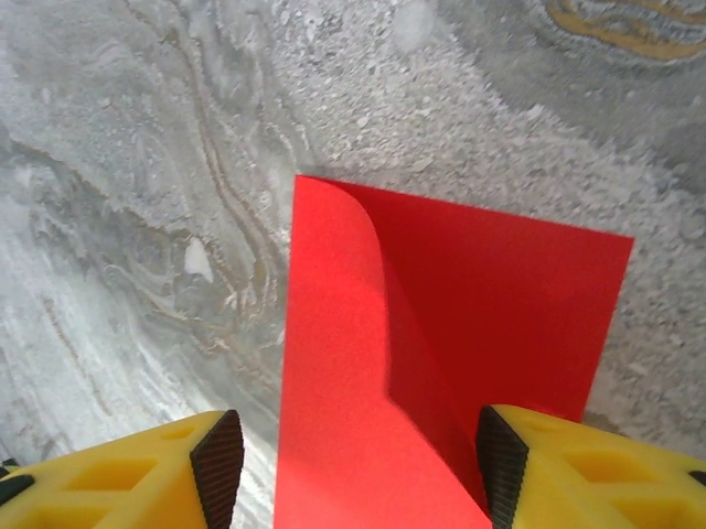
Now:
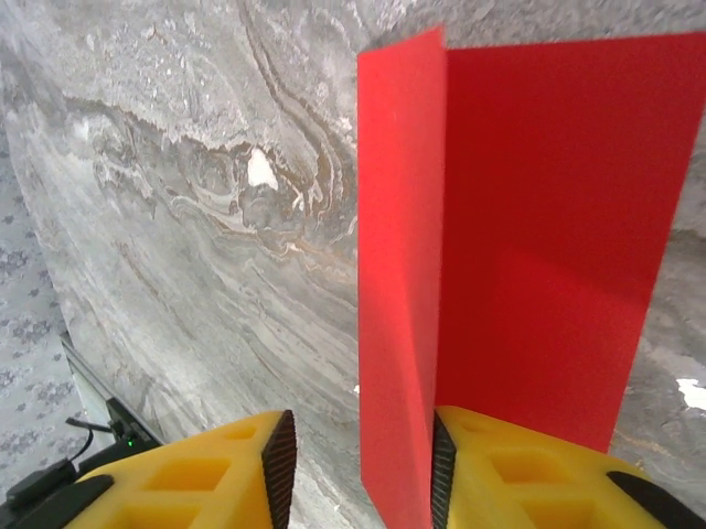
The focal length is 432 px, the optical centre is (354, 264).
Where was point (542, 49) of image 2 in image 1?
[472, 214]
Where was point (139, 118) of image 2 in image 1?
[83, 179]
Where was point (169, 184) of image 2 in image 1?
[104, 251]
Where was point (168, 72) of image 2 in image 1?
[118, 143]
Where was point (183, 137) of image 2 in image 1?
[125, 208]
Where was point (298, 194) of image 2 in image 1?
[232, 292]
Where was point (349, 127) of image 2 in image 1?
[287, 239]
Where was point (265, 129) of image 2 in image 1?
[206, 221]
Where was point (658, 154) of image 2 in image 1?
[573, 338]
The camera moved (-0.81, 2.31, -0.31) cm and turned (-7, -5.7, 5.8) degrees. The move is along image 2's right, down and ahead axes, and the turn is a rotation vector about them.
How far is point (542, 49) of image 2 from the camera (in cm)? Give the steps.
Match in image 1: (472, 214)
Lens distortion: small
With the camera's turn undone = (472, 214) rotated by (7, 5.7, -5.8) degrees = (514, 142)
Parallax in y = 142 - 49 = 93 px
Pixels from centre = 142 - 264 = -122 px
Depth = (focal length · move down - pixels from centre · move ahead) / parallax = (432 · 2.31 - (-122) · (-0.31)) / 93 = (997.92 - 37.82) / 93 = 960.1 / 93 = 10.3 cm
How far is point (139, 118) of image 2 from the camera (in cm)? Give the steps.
Match in image 1: (83, 179)
Lens distortion: small
With the camera's turn undone = (83, 179) rotated by (7, 5.7, -5.8) degrees = (124, 154)
Parallax in y = 154 - 118 = 36 px
Pixels from centre = 154 - 264 = -110 px
Depth = (focal length · move down - pixels from centre · move ahead) / parallax = (432 · 2.31 - (-110) · (-0.31)) / 36 = (997.92 - 34.1) / 36 = 963.82 / 36 = 26.8 cm
